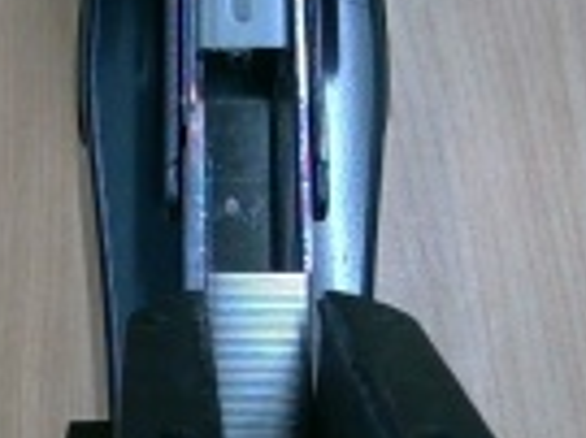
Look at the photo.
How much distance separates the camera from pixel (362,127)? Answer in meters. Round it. It's about 0.16 meters away.
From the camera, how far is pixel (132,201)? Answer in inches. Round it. Maybe 6 inches.
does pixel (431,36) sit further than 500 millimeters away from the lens No
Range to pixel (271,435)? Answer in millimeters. It's 100 millimeters away.
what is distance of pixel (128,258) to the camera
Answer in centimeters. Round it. It's about 15 centimeters away.
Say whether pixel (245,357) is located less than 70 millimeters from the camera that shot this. No
